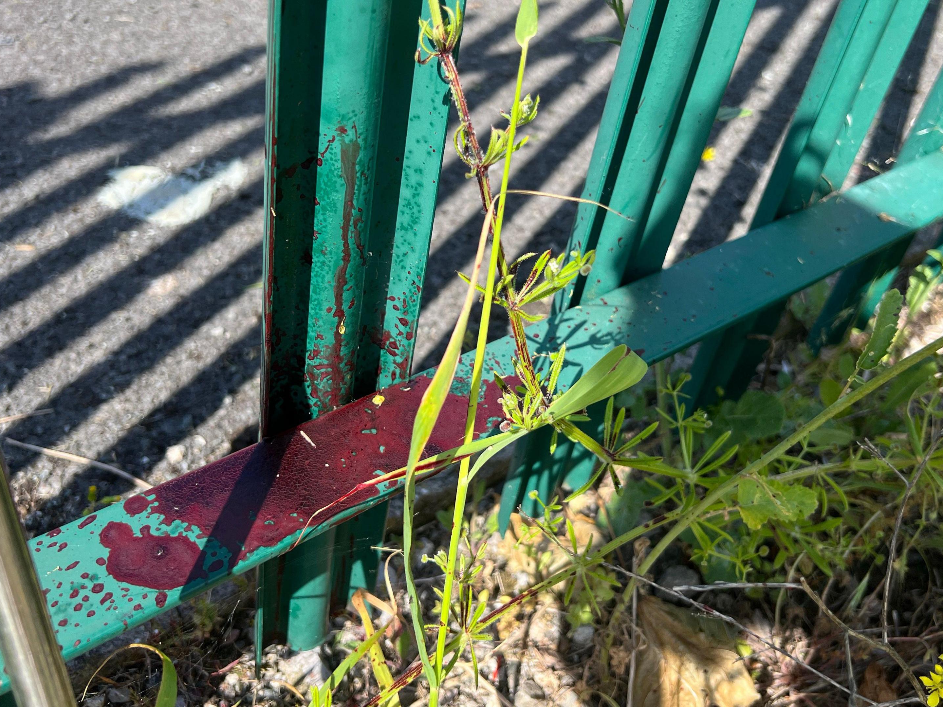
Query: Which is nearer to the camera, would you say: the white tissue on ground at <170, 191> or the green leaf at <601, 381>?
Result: the green leaf
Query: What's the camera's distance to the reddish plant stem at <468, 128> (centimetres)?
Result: 37.0 cm
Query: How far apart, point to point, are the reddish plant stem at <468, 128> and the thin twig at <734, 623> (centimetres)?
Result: 29.6 cm
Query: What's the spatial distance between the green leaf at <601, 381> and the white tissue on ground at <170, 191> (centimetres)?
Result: 52.1 cm
